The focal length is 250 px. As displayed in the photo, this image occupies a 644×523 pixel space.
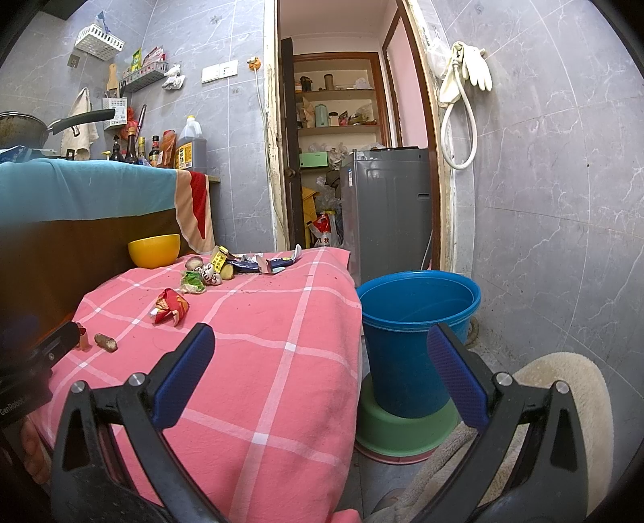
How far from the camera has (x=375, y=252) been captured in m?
1.343

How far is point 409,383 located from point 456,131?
96.7 cm

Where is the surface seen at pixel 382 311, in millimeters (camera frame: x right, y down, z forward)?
(157, 133, 575)

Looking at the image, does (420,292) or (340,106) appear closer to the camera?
(420,292)

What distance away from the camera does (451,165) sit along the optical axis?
778 millimetres

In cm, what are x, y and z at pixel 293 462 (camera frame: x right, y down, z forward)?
(-1.5, 12.9, 11.4)

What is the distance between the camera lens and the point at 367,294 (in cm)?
54.3

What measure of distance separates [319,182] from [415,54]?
1.206 metres

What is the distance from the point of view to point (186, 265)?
1.491ft

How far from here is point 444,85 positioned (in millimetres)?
682

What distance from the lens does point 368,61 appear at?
71.11 inches

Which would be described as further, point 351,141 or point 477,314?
point 351,141

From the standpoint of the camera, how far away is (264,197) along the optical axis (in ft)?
3.047

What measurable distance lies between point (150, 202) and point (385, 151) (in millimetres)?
1145

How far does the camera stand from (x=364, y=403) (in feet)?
1.673

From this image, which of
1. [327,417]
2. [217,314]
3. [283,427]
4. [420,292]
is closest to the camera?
[283,427]

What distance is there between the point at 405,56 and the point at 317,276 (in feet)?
6.140

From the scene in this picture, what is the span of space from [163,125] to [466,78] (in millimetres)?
1261

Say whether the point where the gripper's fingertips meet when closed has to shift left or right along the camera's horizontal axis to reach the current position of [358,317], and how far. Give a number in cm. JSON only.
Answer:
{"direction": "right", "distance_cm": 4.8}

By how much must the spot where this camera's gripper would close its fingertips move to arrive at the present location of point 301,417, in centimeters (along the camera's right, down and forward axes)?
(-1.2, 7.9, 2.0)

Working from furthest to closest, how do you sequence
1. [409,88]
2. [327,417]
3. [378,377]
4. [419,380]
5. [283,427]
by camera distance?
[409,88]
[378,377]
[419,380]
[327,417]
[283,427]

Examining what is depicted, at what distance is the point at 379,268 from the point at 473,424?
52.92 inches

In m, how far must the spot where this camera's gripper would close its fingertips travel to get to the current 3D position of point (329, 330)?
0.125

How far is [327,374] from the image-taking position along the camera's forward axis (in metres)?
0.196

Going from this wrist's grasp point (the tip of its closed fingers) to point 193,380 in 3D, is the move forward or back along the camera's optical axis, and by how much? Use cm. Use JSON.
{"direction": "back", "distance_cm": 4.5}

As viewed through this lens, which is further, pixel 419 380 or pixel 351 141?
pixel 351 141

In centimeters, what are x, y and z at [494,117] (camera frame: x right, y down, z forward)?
(64.2, -50.4, 62.0)
